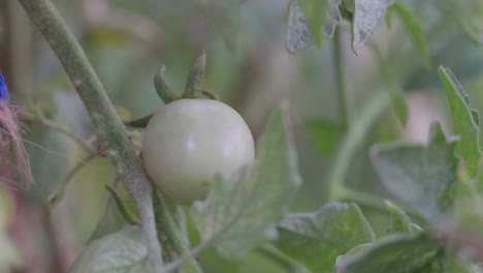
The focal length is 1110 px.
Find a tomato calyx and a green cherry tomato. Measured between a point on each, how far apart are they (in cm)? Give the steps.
Tomato calyx: pixel (190, 83), depth: about 29.2 cm
Green cherry tomato: pixel (194, 147), depth: about 27.6 cm
Gap across the image: about 1.7 cm
Depth gap = 29.2 - 27.6 = 1.6 cm
Distance = sqrt(gap across the image^2 + depth gap^2) = sqrt(1.7^2 + 1.6^2) = 2.3 cm
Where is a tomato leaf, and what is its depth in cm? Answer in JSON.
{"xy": [252, 195], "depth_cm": 24.9}
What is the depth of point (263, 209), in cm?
24.7
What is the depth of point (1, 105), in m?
0.30
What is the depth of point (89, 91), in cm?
27.9
